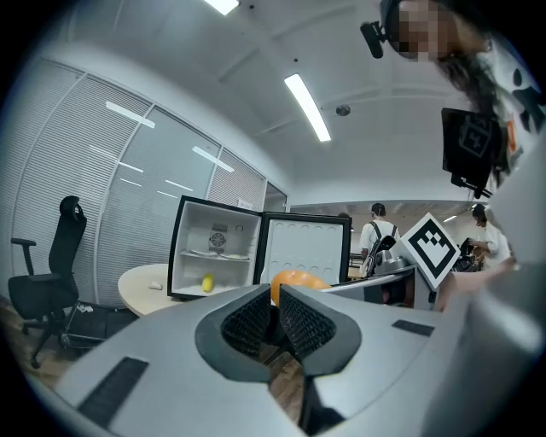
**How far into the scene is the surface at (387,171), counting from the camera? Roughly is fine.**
It's roughly 206 centimeters from the lens.

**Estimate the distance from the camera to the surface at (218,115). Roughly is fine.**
It's roughly 164 centimeters from the lens.

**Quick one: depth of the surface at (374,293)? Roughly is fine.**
The depth is 9 centimeters.

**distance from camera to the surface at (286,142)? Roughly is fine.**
Approximately 287 centimeters.

